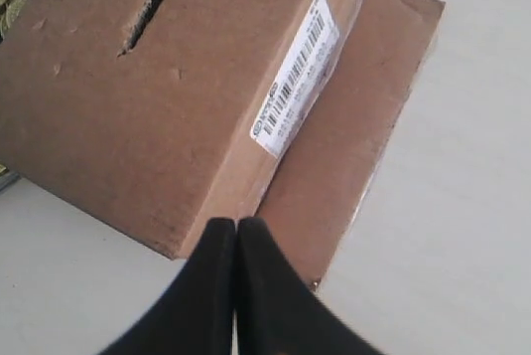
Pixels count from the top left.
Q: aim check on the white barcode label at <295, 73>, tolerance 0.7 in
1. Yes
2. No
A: 2
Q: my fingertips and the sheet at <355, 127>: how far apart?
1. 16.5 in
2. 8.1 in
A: 2
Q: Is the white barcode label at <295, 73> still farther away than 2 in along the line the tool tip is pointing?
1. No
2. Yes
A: 2
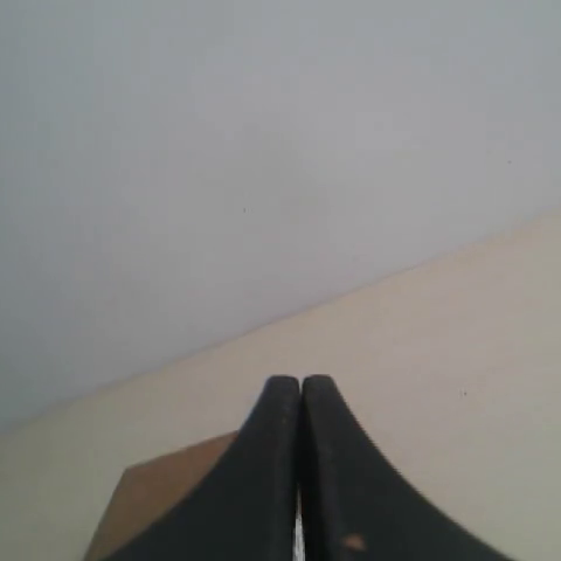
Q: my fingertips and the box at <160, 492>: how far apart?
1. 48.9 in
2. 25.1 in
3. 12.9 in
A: 3
